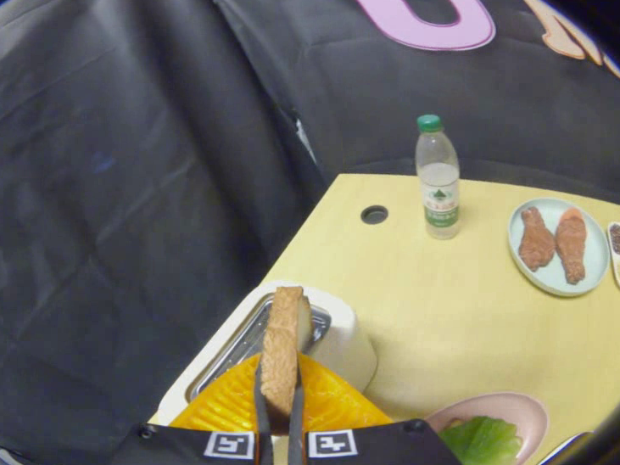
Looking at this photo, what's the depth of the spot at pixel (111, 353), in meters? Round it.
about 0.44 m
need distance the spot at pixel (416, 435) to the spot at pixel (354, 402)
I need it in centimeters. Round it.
about 3 cm
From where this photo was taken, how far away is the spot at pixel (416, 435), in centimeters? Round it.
about 6 cm
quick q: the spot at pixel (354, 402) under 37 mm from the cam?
nope
